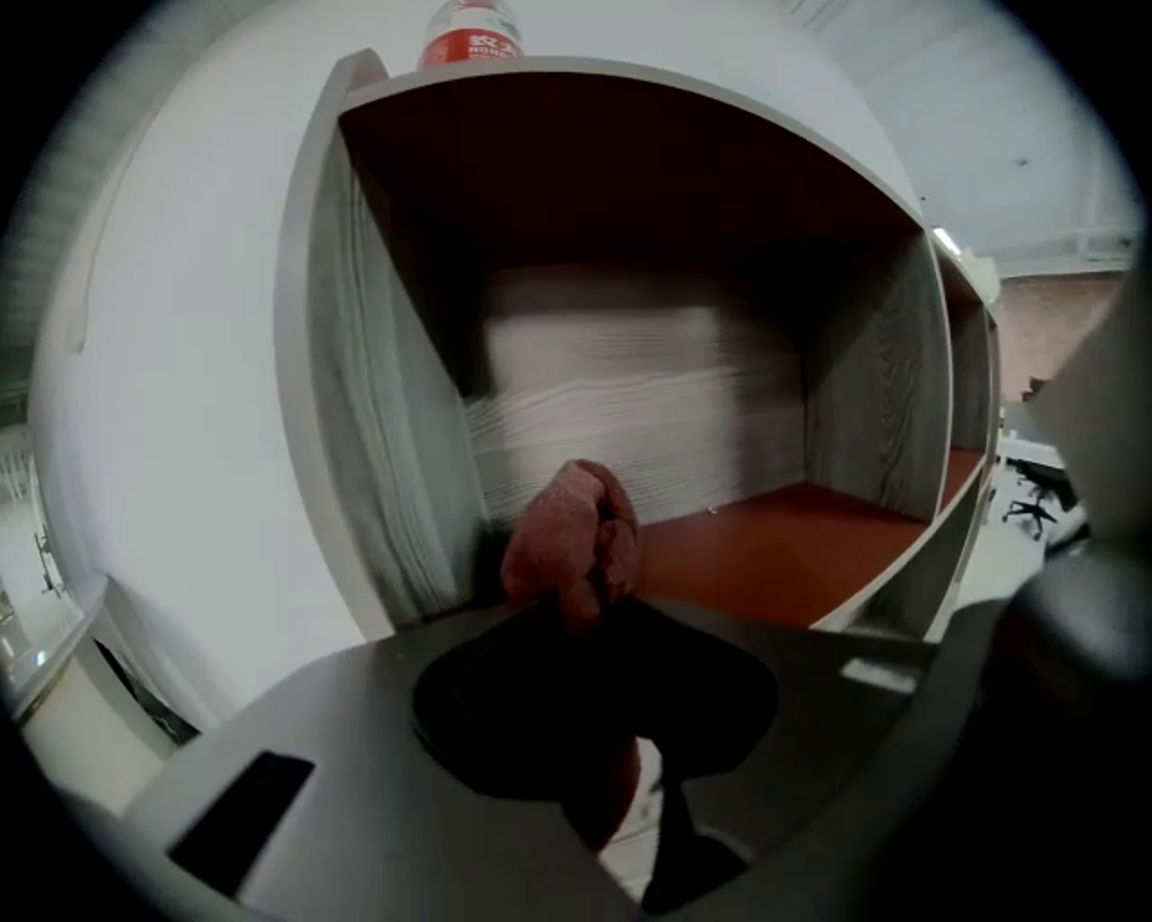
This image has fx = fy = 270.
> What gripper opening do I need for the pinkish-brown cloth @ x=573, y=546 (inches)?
The width of the pinkish-brown cloth @ x=573, y=546 is 1.9 in.
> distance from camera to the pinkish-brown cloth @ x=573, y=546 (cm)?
From the lens, the pinkish-brown cloth @ x=573, y=546 is about 9.5 cm away.
